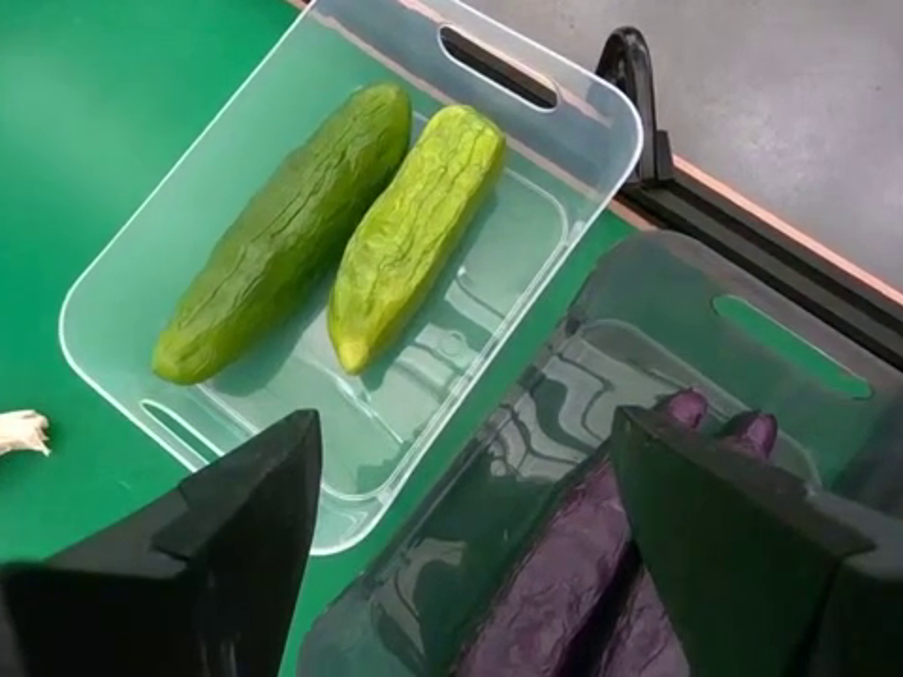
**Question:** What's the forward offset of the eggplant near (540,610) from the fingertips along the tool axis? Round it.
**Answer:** Approximately 0.07 m

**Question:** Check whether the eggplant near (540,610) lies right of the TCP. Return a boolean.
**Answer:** True

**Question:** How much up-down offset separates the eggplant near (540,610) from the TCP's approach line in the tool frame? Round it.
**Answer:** 0.11 m down

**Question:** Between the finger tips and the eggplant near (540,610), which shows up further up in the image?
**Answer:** The finger tips

